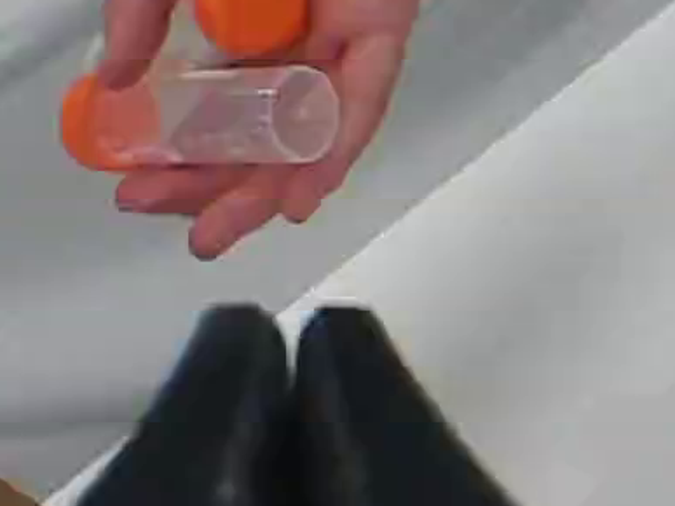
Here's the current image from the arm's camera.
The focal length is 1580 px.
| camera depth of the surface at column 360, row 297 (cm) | 67.5 |
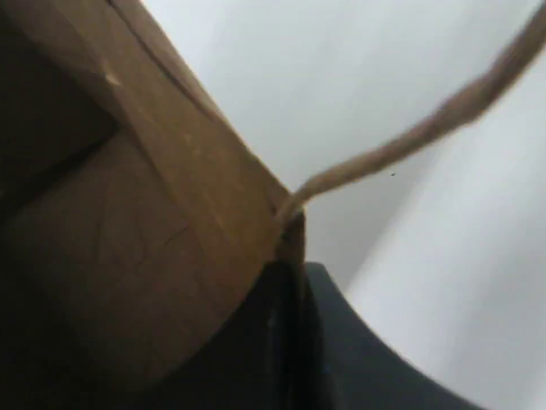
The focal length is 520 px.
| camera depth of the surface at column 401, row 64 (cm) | 30.4 |
